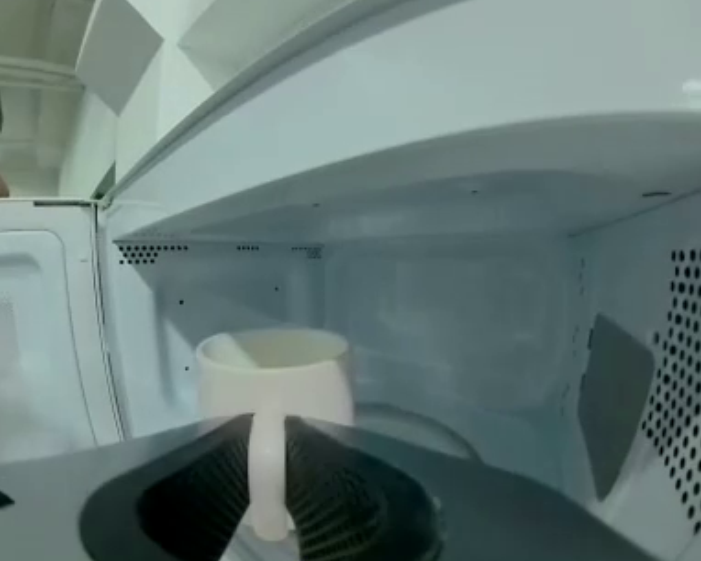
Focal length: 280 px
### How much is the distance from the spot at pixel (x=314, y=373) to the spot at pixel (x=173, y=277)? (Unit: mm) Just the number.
163

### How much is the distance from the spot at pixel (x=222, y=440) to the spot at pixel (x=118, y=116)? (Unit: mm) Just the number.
1057

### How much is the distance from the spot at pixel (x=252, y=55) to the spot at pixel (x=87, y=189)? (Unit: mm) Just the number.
1587

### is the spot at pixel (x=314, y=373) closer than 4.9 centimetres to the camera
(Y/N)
N

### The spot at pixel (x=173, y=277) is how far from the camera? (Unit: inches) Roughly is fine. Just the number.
8

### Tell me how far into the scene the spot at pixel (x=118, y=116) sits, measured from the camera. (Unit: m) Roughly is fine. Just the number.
0.61

